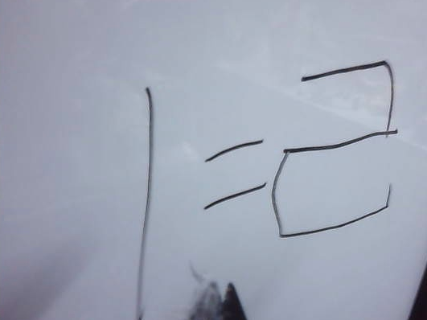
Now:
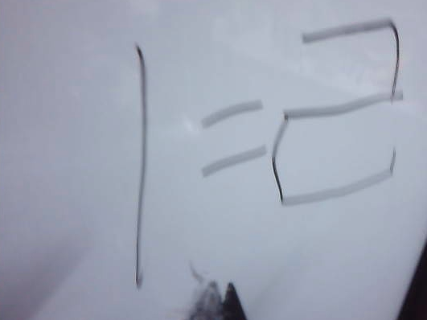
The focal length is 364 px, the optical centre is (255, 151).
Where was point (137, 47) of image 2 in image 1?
[147, 88]
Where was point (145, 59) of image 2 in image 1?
[154, 97]
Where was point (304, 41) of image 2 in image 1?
[303, 80]
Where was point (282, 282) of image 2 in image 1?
[281, 315]
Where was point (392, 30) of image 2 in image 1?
[387, 68]
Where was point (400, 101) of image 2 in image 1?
[395, 135]
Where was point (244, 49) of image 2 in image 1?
[247, 87]
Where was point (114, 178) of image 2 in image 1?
[118, 211]
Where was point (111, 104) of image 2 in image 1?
[118, 140]
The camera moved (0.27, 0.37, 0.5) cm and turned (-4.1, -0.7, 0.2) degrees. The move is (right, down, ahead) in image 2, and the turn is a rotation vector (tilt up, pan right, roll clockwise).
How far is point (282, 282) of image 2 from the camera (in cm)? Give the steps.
Same point in image 1: (281, 315)
Lens distortion: small
Corrected for the turn = (281, 315) rotated by (4.1, 0.7, -0.2) degrees = (285, 285)
Shift in x = 285 - 282 = 3 px, too small to triangulate
Depth ≈ 26.5 cm
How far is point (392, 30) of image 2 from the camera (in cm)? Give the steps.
Same point in image 1: (387, 68)
Lens distortion: small
Corrected for the turn = (387, 68) rotated by (4.1, 0.7, -0.2) degrees = (394, 39)
Shift in y = 39 - 30 = 9 px, too small to triangulate
Depth ≈ 20.9 cm
